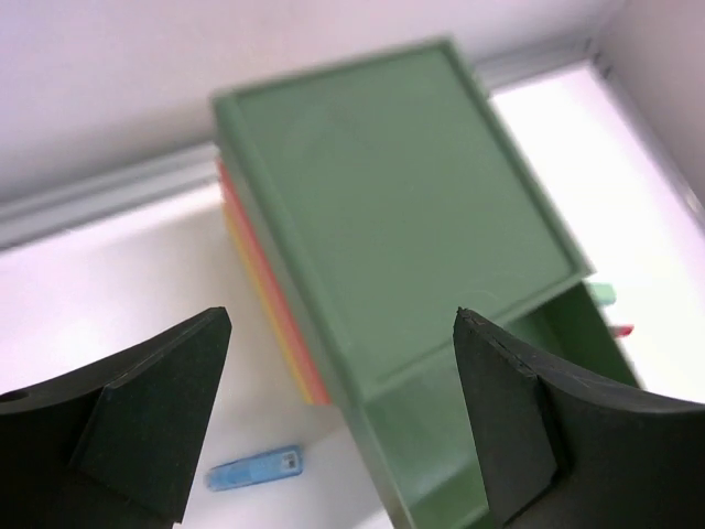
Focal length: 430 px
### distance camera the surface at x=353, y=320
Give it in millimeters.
240 mm.

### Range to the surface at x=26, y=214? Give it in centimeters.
43.5 cm.

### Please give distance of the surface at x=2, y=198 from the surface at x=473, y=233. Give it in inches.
18.2 in.

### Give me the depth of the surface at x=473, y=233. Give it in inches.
10.8 in.

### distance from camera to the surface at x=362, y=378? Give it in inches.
9.1 in.

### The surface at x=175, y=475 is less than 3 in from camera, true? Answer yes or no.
No.

